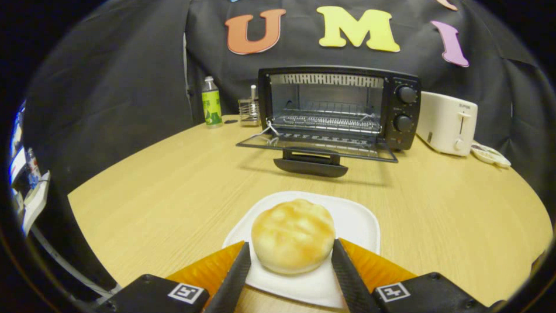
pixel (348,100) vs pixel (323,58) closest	Pixel (348,100).
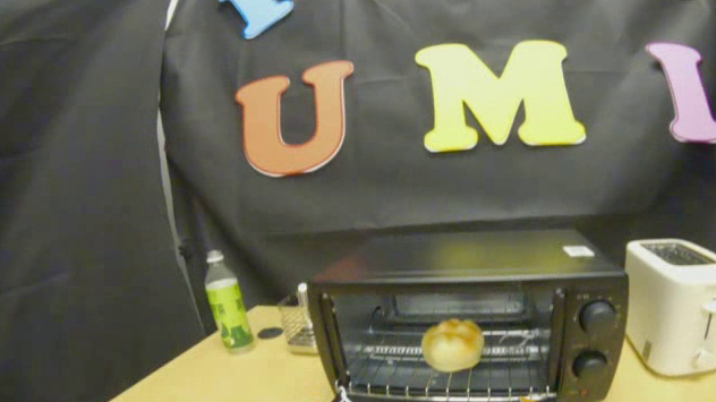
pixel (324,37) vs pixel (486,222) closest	Pixel (486,222).
